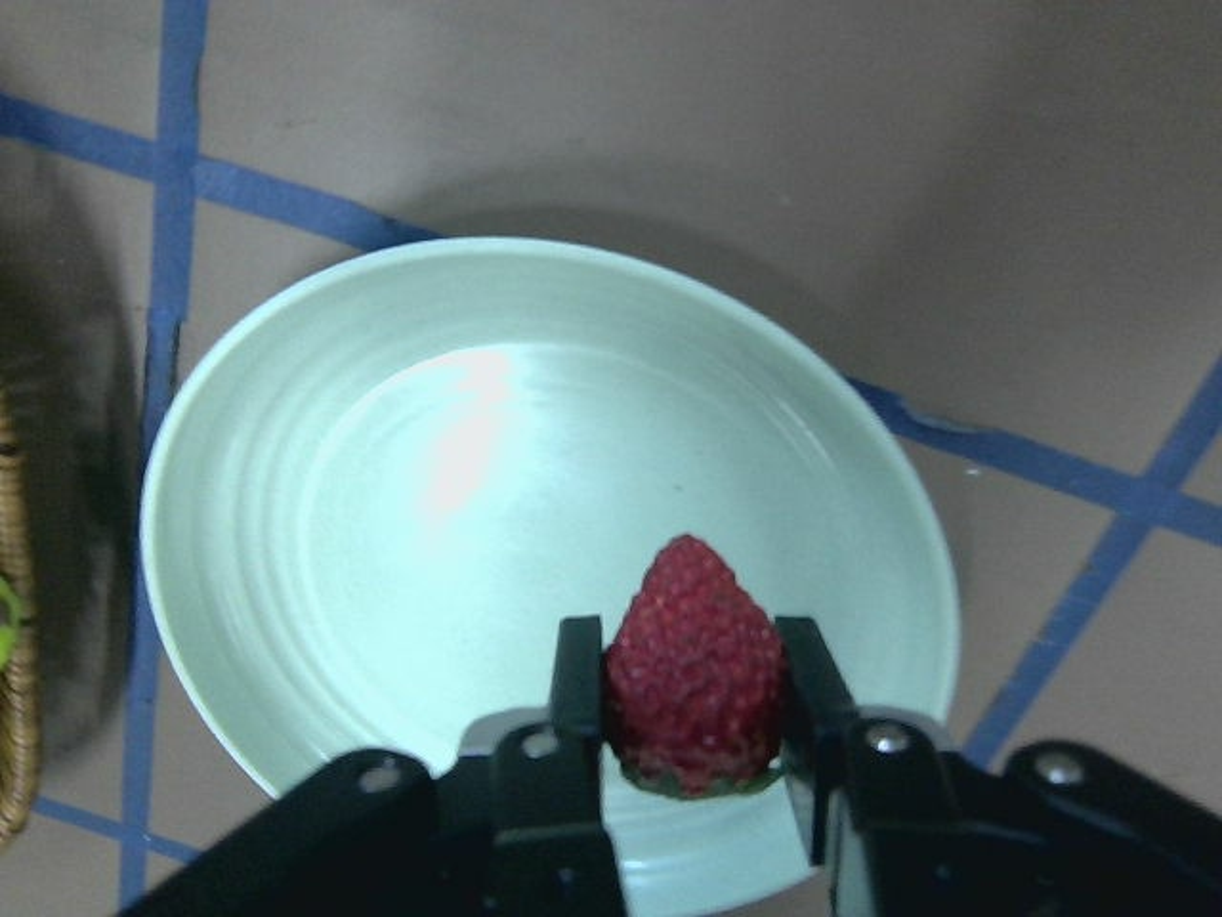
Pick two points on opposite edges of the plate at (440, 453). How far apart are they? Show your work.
Actual size ~ 17.7 cm
Edge pixels: (142, 542), (901, 453)
Apparent size = sqrt((901 - 142)**2 + (542 - 453)**2) = 764 px
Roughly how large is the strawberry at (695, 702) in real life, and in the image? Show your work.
Actual size ~ 3.9 cm
Edge pixels: (695, 537), (695, 797)
Apparent size = 797 - 537 = 260 px
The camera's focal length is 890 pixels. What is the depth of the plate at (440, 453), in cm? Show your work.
Depth = focal length * actual size / apparent size = 890 * 17.7 / 764 = 20.6 cm
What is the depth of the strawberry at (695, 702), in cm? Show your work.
Depth = focal length * actual size / apparent size = 890 * 3.9 / 260 = 13.3 cm
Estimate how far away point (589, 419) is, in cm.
20.9
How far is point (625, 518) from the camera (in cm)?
22.1
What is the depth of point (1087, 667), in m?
0.233
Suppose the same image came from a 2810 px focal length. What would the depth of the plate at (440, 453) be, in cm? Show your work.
Depth = focal length * actual size / apparent size = 2810 * 17.7 / 764 = 65.1 cm
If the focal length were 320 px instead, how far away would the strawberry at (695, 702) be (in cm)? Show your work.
Depth = focal length * actual size / apparent size = 320 * 3.9 / 260 = 4.8 cm
